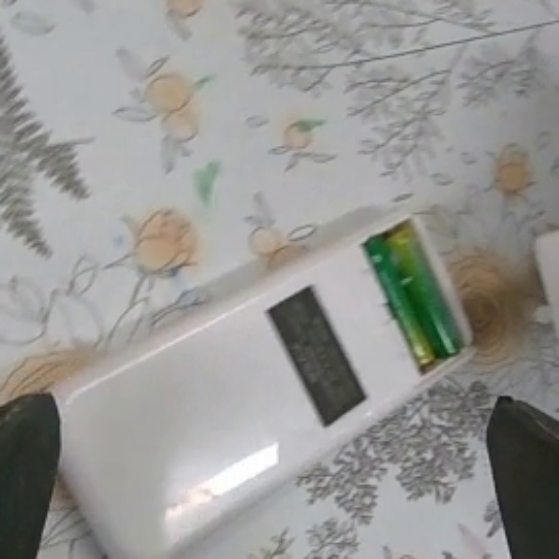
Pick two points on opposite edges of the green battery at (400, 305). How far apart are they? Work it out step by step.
True size ≈ 4.3 cm
Endpoints: (371, 238), (427, 367)
Apparent size = √((427 - 371)² + (367 - 238)²) = 141 px
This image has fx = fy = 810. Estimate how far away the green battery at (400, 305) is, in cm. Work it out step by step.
Distance from the camera = focal length · true size / apparent size = 810 · 4.3 / 141 = 24.7 cm
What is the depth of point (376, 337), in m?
0.238
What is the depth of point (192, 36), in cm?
23.9
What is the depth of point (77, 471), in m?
0.193
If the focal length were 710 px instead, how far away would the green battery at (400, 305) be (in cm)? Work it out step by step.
Distance from the camera = focal length · true size / apparent size = 710 · 4.3 / 141 = 21.7 cm
